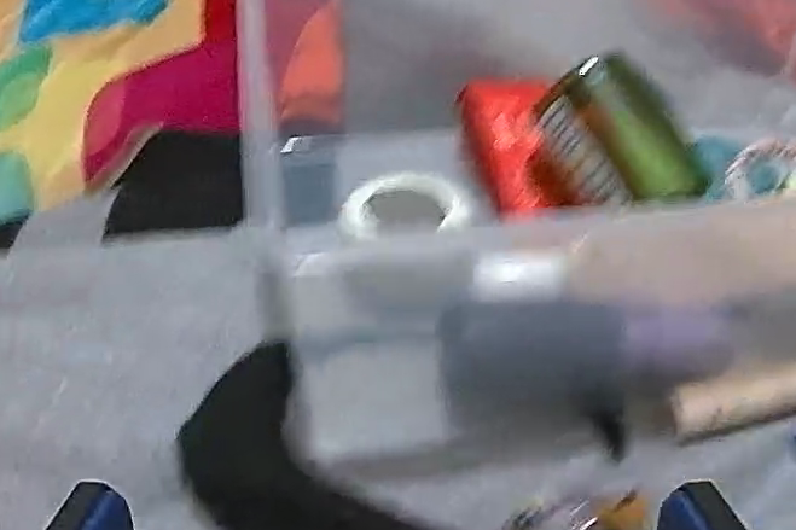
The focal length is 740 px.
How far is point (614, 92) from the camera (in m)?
0.22
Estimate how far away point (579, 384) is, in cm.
18.8
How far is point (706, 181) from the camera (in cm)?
22.2
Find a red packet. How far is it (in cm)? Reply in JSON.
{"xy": [500, 109], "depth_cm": 26.8}
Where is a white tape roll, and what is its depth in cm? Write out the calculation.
Location: (406, 202)
Edges: (340, 211), (466, 195)
Size in the image = √((466 - 340)² + (211 - 195)²) = 127 px
True size ≈ 3.9 cm
Distance from the camera = focal length × true size / size in the image = 740 × 3.9 / 127 = 22.7 cm
